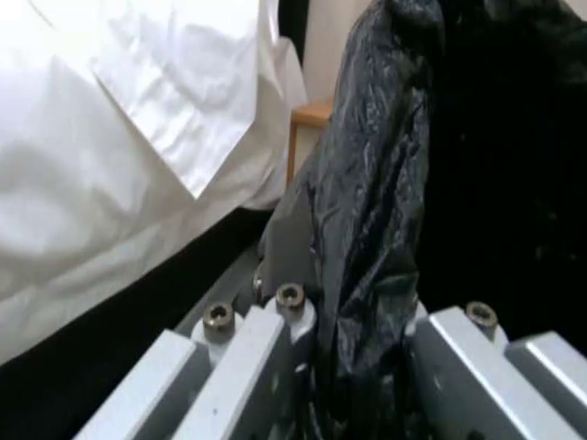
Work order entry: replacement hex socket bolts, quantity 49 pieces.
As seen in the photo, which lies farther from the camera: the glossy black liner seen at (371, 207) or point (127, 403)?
The glossy black liner seen at (371, 207)
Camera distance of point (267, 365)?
0.080 meters
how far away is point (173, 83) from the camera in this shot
0.339 meters
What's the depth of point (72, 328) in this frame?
0.383 meters
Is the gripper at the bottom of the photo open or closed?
The gripper's jaws are parted, with black plastic material between them.
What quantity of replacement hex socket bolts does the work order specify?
The work order specifies 49 pieces.
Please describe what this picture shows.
The picture shows metallic gripper jaws with bolts in the foreground, a crumpled, glossy black plastic sheet or bag rising between them, and white draped material on the left.
